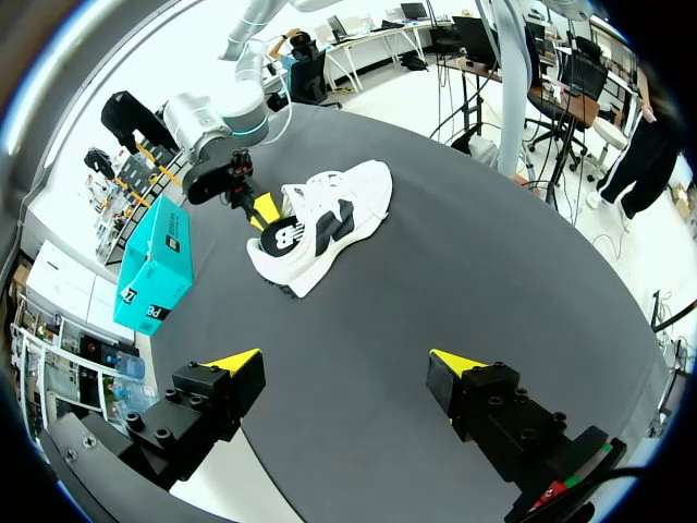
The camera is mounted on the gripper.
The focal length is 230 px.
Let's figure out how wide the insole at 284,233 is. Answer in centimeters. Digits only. 6.3
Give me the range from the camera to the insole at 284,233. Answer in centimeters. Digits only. 32.3
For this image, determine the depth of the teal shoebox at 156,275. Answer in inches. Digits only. 17.1
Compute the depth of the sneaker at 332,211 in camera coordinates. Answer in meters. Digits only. 0.342
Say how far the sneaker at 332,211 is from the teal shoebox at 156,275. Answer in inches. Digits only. 18.9
